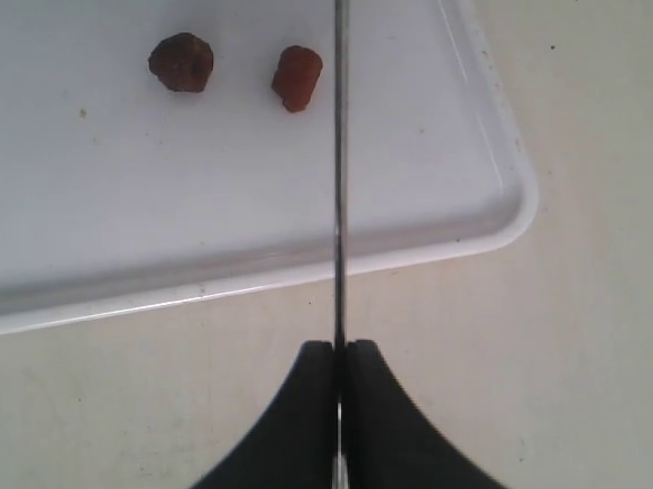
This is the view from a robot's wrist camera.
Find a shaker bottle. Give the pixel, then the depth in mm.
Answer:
Can't see any shaker bottle.
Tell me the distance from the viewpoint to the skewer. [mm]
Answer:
236mm.
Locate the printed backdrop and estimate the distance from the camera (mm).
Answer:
Not in frame.
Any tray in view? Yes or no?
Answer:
Yes.
